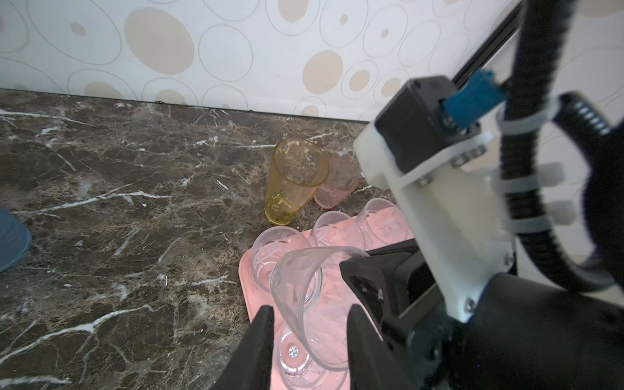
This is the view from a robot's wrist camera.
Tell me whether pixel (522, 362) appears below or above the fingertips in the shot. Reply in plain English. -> Pixel (522, 362) appears below the fingertips in the shot.
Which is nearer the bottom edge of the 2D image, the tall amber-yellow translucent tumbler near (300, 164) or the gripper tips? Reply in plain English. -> The gripper tips are closer to the bottom edge than the tall amber-yellow translucent tumbler near (300, 164).
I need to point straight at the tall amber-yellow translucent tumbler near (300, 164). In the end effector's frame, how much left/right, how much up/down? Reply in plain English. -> The gripper should go 1.0 cm left and 2.3 cm down.
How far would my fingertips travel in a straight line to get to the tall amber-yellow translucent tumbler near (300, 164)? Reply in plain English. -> I'd put it at 25.7 cm.
